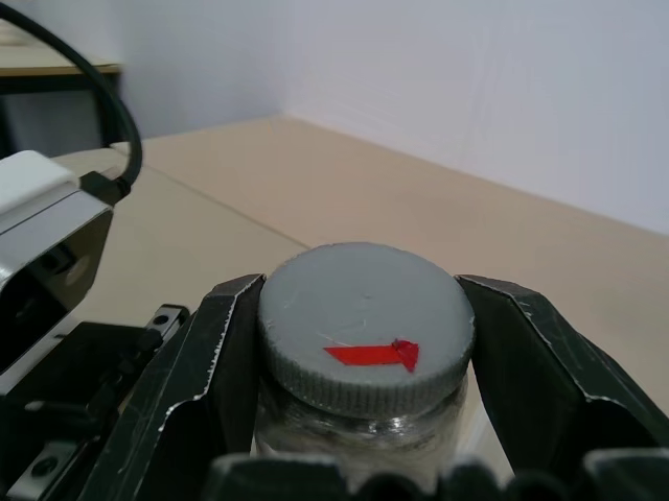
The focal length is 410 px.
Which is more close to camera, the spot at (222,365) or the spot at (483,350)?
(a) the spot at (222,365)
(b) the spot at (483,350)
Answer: a
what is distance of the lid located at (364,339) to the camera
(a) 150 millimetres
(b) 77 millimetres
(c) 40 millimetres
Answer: b
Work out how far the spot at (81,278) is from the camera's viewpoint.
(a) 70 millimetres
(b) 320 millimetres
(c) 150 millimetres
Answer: c
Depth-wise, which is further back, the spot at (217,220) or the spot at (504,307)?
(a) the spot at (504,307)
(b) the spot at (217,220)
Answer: b
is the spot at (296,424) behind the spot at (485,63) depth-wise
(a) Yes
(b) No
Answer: b
